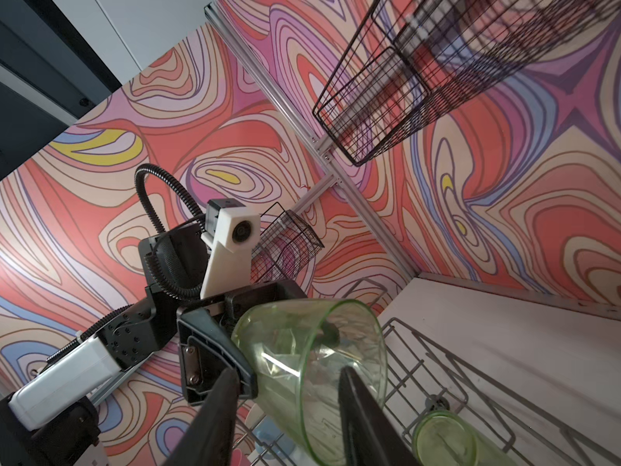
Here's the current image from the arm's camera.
**whats closer to the camera the surface at (257,293) or the surface at (288,270)**
surface at (257,293)

**whats closer to the camera the surface at (462,442) or the surface at (514,171)**
surface at (462,442)

**whats closer to the camera the surface at (222,364) or the surface at (528,388)**
surface at (222,364)

**dist the surface at (288,270) to the surface at (514,171) in cm? Leave out the unit.**
53.6

**The surface at (96,422) — depth in cm? Leave out the unit.**
37.5

**How far does the surface at (257,293) sit from the surface at (222,364) in cm? Leave out the unit.**
7.2

**Can you estimate how far the surface at (462,442) is from the surface at (96,422) in cm? Leave out the unit.**
50.1

